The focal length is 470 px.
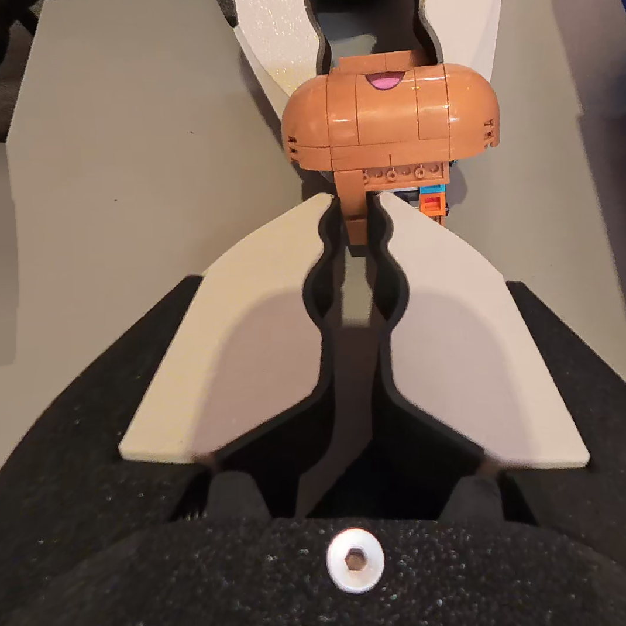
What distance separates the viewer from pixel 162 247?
0.639 feet

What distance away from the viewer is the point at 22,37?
3.059 feet

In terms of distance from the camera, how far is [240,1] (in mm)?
128

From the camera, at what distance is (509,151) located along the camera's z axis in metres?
0.171

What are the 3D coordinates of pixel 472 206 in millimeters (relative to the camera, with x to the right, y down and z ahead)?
(62, -42, 170)

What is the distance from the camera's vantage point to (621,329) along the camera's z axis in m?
0.149

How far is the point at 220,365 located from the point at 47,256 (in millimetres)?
161

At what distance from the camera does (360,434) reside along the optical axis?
16.1 cm

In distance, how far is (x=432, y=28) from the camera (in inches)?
4.83

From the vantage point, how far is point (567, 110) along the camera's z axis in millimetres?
170

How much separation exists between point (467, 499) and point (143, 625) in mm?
37

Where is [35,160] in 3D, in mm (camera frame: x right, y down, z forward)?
(-126, -73, 222)

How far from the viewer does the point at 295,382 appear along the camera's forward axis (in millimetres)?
77

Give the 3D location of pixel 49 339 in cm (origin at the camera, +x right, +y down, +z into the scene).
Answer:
(-9.9, 0.7, 19.6)
